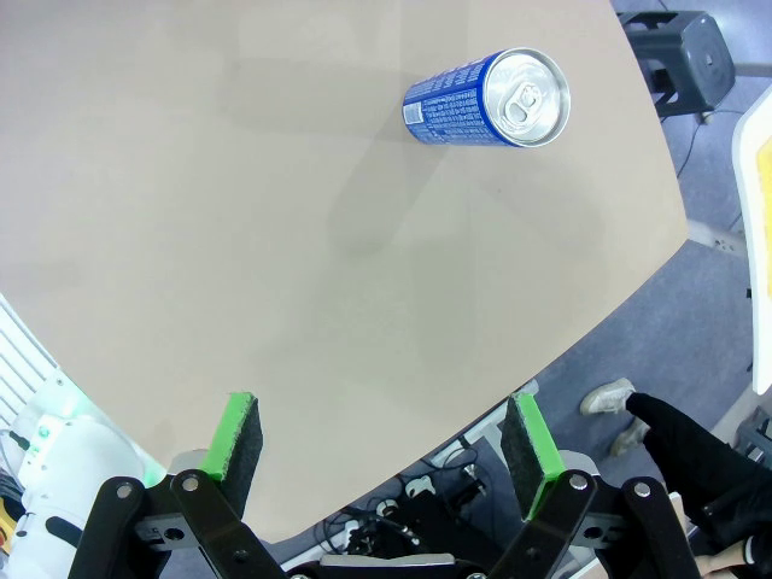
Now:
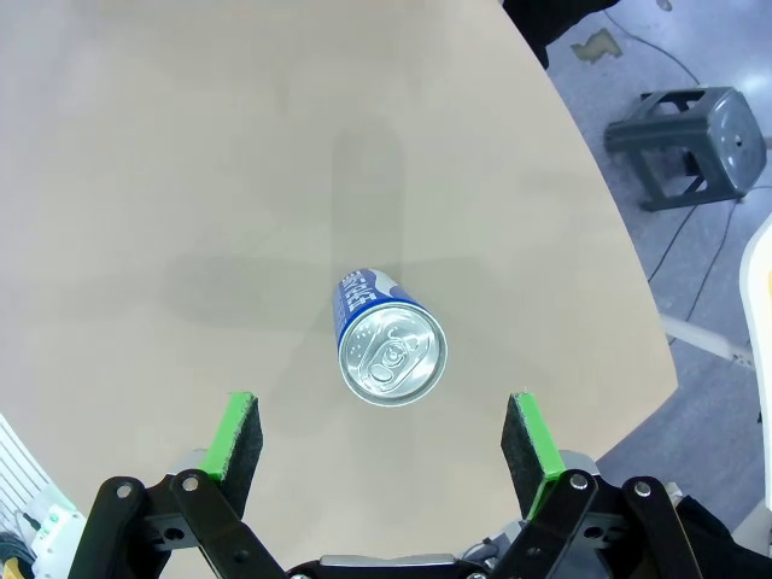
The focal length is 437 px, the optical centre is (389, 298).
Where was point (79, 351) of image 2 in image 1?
[103, 178]
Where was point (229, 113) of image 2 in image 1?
out of view
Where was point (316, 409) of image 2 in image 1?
[379, 224]
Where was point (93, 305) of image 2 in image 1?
[128, 121]
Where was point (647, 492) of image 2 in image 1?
on the gripper
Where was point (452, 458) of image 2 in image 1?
[507, 283]
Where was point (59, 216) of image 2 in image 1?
[95, 30]
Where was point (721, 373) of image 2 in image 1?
[685, 285]
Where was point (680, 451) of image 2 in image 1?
[647, 359]
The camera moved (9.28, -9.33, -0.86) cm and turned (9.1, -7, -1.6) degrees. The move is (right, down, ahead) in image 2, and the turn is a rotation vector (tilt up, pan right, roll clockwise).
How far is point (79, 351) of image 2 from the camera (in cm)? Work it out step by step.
In image 1: (103, 178)
Lens distortion: too large to triangulate
Estimated depth ≈ 30.5 cm
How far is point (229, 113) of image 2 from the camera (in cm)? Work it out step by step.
In image 1: out of view, so can't triangulate
Estimated depth ≈ 29.0 cm
